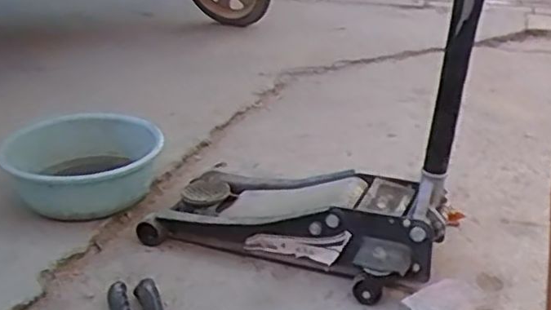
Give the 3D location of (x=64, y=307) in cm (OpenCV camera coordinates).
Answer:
(-36.9, 26.7, 113.8)

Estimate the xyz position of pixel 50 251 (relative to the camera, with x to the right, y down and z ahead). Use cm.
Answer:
(-43.6, 18.7, 125.8)

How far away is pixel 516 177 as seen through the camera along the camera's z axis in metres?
1.638

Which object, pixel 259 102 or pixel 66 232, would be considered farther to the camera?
pixel 259 102

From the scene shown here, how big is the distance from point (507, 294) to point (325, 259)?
339 millimetres

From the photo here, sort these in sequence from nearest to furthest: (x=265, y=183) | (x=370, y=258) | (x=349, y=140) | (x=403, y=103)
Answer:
(x=370, y=258) → (x=265, y=183) → (x=349, y=140) → (x=403, y=103)

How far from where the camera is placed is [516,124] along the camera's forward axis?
1.912 meters

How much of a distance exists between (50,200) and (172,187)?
34.9 centimetres

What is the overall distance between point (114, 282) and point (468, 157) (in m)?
1.019

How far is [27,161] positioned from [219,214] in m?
0.463

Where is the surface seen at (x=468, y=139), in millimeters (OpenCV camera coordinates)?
(546, -43, 1868)

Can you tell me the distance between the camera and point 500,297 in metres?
1.204

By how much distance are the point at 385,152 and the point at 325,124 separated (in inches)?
9.06

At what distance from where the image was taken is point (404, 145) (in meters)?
1.847

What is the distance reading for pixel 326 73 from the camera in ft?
8.158

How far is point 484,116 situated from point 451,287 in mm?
986

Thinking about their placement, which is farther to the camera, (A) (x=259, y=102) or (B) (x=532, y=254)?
(A) (x=259, y=102)

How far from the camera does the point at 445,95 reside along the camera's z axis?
1.150 meters

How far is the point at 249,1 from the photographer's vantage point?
2.861 m

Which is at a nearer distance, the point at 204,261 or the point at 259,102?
the point at 204,261

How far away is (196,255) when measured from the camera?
1.323 m

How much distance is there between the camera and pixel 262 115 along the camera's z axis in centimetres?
205.4

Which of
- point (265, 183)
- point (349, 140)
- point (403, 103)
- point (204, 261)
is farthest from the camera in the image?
point (403, 103)
